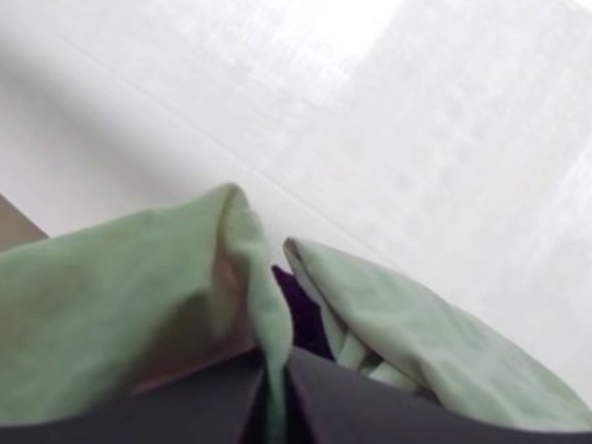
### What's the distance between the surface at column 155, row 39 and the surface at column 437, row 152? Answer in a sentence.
The surface at column 437, row 152 lies at a distance from the surface at column 155, row 39 of about 14.8 in.

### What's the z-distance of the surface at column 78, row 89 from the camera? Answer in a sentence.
The surface at column 78, row 89 lies at roughly 24.0 in from the camera.

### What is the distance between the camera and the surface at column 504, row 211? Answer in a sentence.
The image puts the surface at column 504, row 211 at a depth of 23.3 in.

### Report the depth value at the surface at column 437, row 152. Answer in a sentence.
The camera's distance to the surface at column 437, row 152 comes out to 23.1 in.

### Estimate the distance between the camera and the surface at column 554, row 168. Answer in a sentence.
The distance between the lens and the surface at column 554, row 168 is 22.7 in.

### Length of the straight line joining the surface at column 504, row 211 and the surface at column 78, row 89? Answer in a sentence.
distance from the surface at column 504, row 211 to the surface at column 78, row 89 is roughly 22.3 in

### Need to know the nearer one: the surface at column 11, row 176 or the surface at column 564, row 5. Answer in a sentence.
From the camera's viewpoint, the closer of the surface at column 11, row 176 and the surface at column 564, row 5 is the surface at column 564, row 5.

